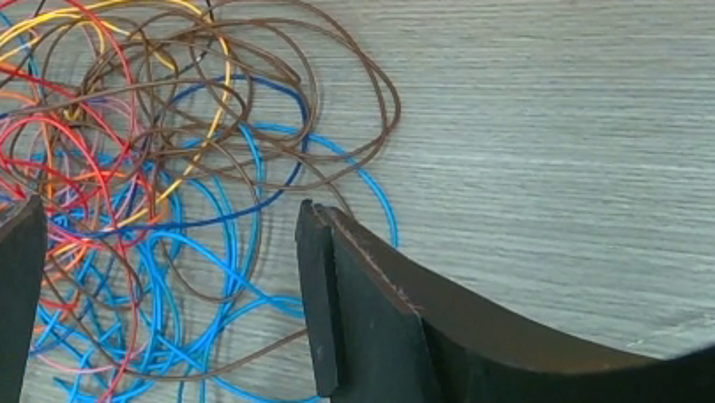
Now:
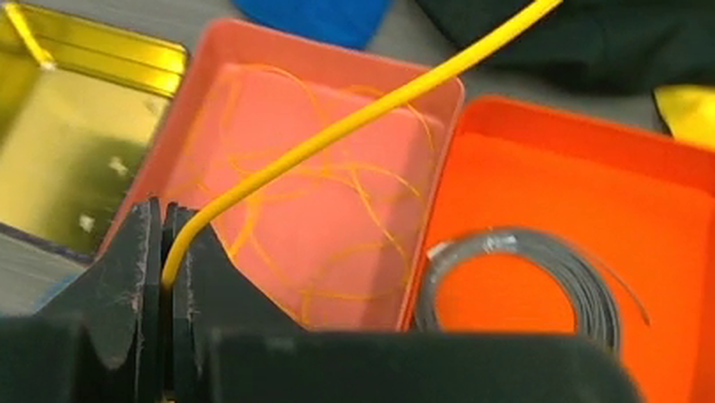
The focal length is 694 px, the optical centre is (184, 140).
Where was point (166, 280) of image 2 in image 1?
on the gripper
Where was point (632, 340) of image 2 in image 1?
out of view
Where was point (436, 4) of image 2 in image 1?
out of view
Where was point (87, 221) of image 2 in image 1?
out of view
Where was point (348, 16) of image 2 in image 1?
out of view
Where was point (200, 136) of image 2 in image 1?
out of view
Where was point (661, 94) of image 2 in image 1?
out of view
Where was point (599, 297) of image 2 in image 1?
out of view
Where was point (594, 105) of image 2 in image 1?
out of view
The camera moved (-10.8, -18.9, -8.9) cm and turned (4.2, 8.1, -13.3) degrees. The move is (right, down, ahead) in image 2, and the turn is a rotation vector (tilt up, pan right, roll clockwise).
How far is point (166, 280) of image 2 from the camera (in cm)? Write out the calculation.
Match in image 1: it moves with the camera, so can't triangulate
Depth ≈ 10.1 cm
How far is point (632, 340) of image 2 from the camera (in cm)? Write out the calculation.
Match in image 1: out of view, so can't triangulate
Depth ≈ 41.7 cm
